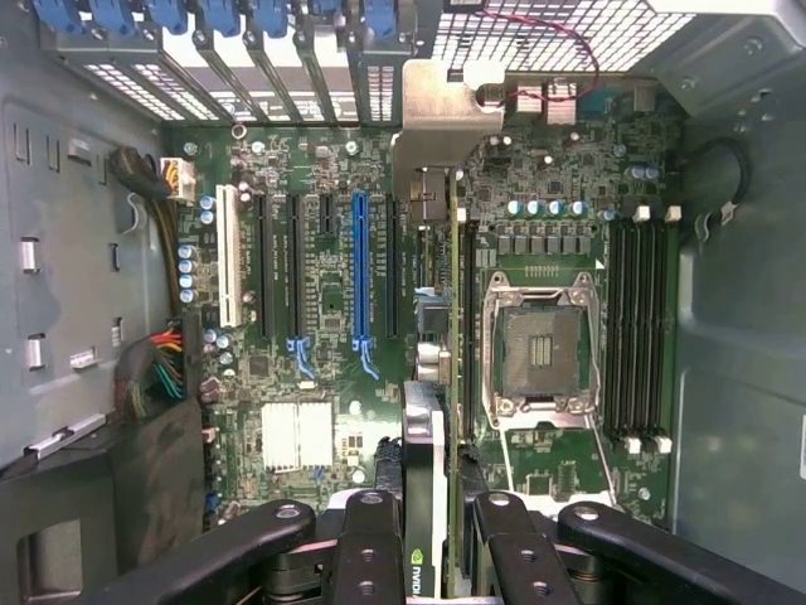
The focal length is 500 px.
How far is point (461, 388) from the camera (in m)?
0.323
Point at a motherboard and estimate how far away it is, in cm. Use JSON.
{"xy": [317, 282], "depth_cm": 31.5}
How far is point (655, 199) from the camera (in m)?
0.317
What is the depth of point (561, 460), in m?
0.332
